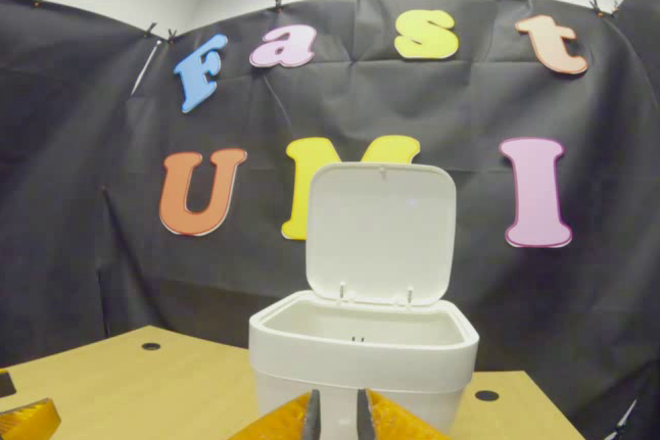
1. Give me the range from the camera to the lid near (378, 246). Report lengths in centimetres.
42.9 cm or so.
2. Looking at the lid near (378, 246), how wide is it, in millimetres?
I'd estimate 194 mm.
